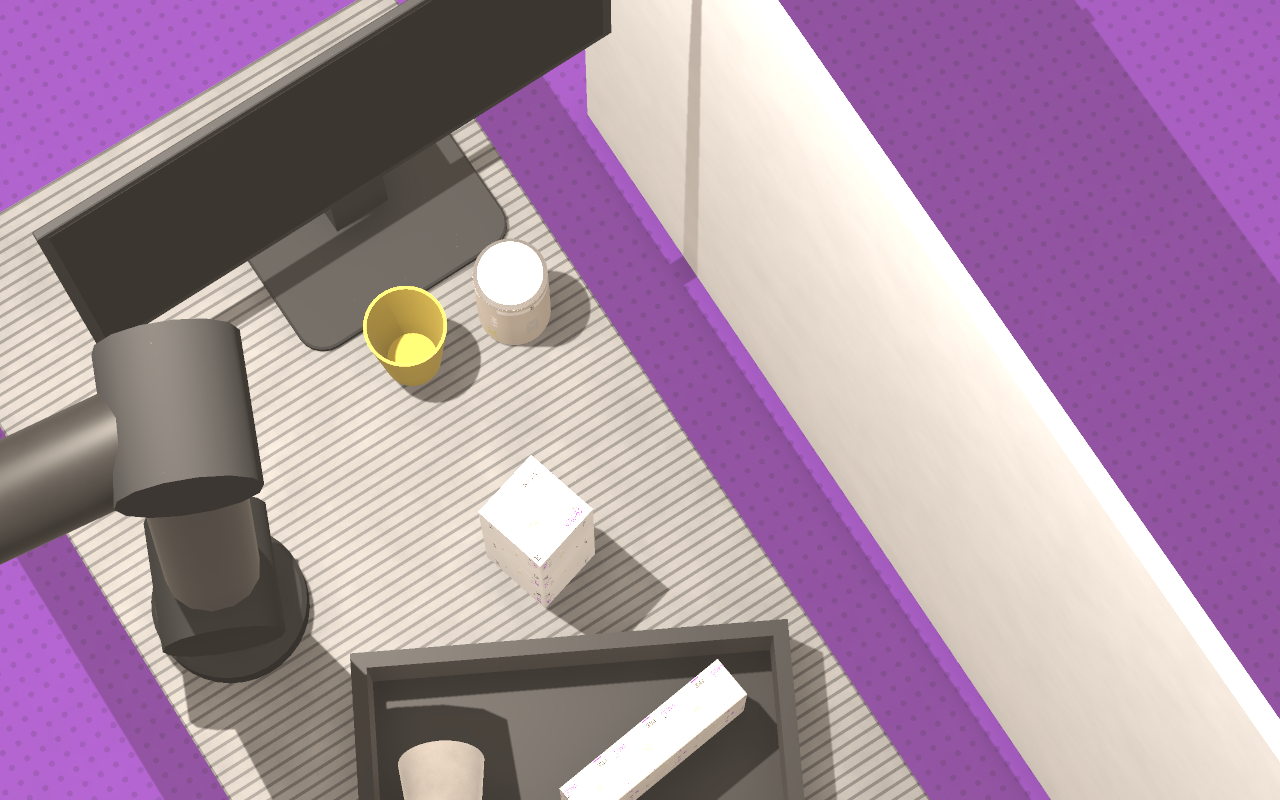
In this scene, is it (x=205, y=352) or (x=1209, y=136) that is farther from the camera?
(x=1209, y=136)

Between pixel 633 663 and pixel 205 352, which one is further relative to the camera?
pixel 633 663

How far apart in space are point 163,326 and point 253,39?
5.366 ft

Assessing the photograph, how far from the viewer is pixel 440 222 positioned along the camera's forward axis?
3.03 metres

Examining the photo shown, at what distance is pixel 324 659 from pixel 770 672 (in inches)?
15.57

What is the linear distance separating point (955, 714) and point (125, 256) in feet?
4.29

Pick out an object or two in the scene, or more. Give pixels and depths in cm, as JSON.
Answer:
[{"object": "box", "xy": [538, 531], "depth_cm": 277.9}, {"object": "cup", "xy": [406, 333], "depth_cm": 300.9}]

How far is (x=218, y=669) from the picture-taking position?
114.24 inches

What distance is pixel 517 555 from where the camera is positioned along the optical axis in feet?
9.24

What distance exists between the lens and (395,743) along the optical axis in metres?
2.92

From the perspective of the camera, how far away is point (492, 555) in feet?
9.61

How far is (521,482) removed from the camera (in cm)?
278.9

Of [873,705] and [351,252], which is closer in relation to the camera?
[351,252]

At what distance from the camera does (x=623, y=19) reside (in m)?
3.37

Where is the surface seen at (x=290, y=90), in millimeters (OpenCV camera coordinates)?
(-276, -245, 2622)

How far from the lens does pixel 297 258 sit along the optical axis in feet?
9.91

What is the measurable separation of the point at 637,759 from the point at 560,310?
0.44m

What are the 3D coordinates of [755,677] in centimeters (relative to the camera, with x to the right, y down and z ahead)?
(10.2, 24.6, 293.4)
